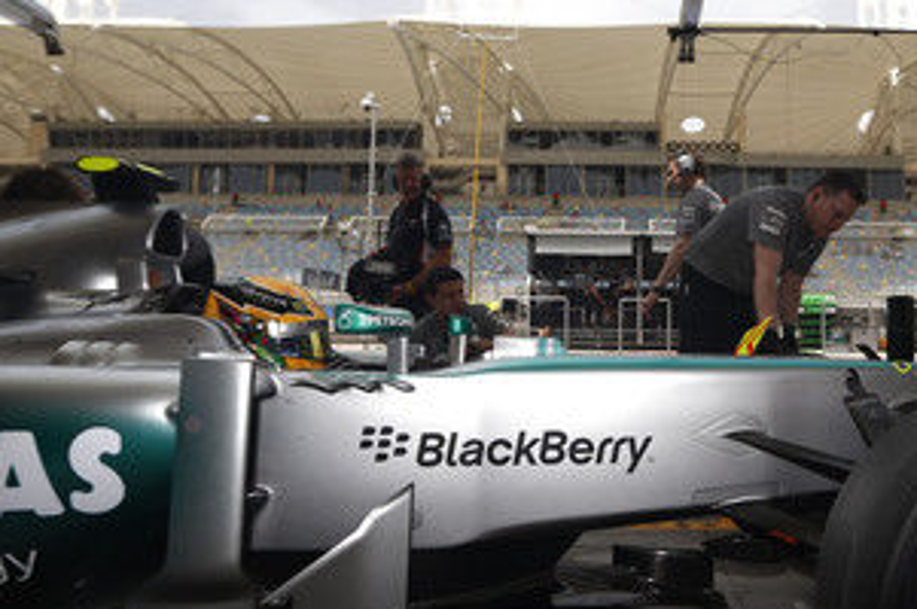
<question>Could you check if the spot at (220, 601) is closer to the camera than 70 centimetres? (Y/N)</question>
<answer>N</answer>
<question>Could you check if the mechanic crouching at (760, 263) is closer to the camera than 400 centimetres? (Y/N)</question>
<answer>Y</answer>
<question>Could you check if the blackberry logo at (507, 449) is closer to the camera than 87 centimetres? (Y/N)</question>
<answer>N</answer>
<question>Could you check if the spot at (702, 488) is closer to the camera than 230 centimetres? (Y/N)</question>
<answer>Y</answer>
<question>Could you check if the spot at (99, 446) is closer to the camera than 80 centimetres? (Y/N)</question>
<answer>N</answer>
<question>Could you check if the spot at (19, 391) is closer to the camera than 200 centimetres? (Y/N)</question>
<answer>Y</answer>
